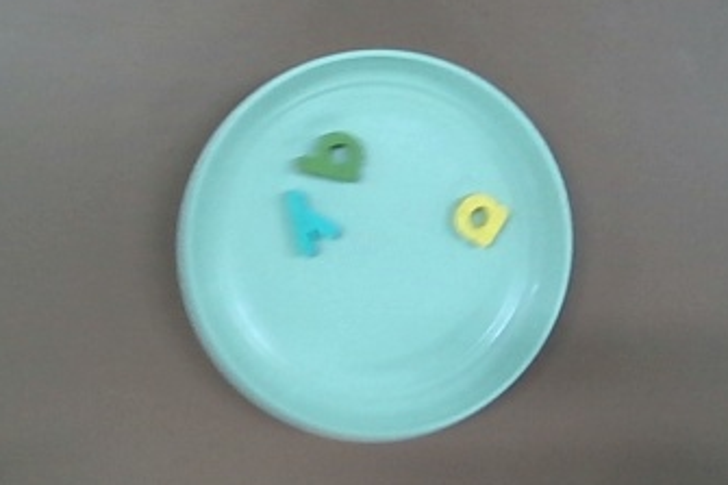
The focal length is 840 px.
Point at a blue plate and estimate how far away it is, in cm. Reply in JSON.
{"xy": [379, 336], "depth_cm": 45.6}
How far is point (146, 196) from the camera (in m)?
0.440
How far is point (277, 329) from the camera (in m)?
0.450
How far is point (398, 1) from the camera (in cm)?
43.2
